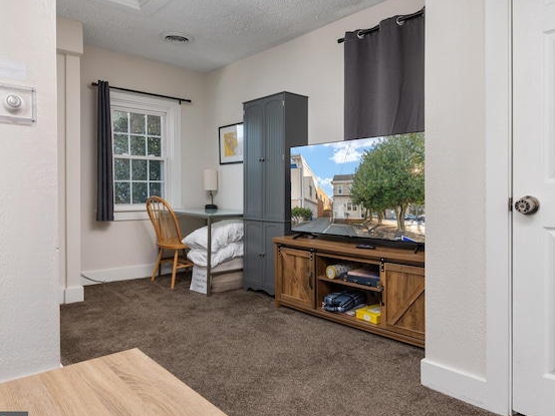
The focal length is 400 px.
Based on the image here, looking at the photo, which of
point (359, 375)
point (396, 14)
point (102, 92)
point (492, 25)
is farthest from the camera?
point (102, 92)

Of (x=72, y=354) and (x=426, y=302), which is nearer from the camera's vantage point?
(x=426, y=302)

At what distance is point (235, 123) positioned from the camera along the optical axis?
15.7 ft

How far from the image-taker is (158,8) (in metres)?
3.35

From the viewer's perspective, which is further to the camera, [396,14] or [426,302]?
[396,14]

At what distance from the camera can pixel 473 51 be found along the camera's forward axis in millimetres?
1832

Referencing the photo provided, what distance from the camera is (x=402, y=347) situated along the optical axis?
99.8 inches

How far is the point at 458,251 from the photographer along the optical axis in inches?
75.5

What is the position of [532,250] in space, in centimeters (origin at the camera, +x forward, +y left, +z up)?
(169, -106, -17)

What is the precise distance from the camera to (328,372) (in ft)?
7.20

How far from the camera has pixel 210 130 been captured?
17.0ft

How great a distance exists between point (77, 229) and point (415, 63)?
3.26 m

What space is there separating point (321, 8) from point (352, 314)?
8.21 ft

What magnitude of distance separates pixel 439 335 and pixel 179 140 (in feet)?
12.8

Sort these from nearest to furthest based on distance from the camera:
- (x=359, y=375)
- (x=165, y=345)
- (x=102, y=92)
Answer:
(x=359, y=375) < (x=165, y=345) < (x=102, y=92)

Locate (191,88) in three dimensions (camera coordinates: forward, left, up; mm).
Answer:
(5084, 1109, 1535)

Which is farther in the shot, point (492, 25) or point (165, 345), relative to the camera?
point (165, 345)

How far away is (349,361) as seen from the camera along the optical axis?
233 centimetres

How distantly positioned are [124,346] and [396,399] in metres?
1.68

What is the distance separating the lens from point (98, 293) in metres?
3.92

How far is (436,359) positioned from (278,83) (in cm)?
313

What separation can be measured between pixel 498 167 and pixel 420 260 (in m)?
0.85

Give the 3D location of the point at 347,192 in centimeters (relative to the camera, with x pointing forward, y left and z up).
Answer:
(303, -53, 11)
